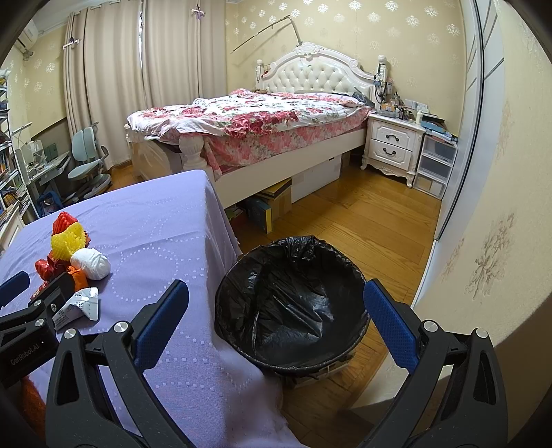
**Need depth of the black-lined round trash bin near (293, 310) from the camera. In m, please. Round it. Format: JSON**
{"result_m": 0.4}

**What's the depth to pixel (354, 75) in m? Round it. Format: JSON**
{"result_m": 1.8}

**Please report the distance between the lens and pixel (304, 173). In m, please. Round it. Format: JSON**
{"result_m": 1.4}

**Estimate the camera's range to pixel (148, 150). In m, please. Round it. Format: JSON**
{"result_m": 1.3}

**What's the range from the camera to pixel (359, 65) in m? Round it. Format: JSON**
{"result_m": 1.7}

